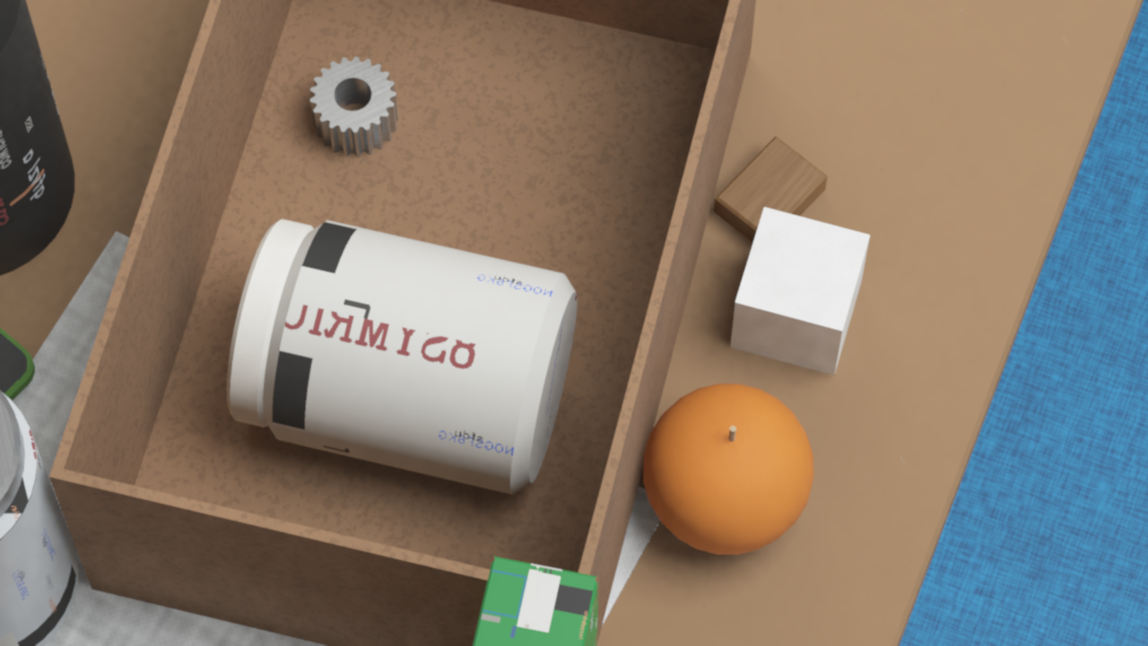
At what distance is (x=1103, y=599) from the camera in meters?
2.023

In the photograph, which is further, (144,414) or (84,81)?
(84,81)

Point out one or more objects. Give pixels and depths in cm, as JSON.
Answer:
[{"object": "block", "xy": [799, 291], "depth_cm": 134.1}, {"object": "gear", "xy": [349, 91], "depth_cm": 141.0}]

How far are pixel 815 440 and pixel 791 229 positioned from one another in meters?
0.087

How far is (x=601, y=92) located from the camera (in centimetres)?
142.3

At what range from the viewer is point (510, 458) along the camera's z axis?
128.6cm

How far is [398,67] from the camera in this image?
4.684 ft

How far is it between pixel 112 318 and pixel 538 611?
0.218 meters

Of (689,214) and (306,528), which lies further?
(689,214)

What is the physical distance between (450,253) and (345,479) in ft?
0.354

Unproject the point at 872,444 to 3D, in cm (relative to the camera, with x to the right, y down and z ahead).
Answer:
(12.1, 4.9, 136.2)

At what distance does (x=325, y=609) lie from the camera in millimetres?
1284

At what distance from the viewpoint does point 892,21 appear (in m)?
1.443

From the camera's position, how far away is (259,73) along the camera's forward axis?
4.619 feet

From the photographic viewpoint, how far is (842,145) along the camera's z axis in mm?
1418

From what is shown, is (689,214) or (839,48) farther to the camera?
(839,48)

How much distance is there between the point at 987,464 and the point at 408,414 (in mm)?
838

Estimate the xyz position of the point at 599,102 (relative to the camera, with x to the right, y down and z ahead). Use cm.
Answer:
(1.1, -9.3, 142.1)
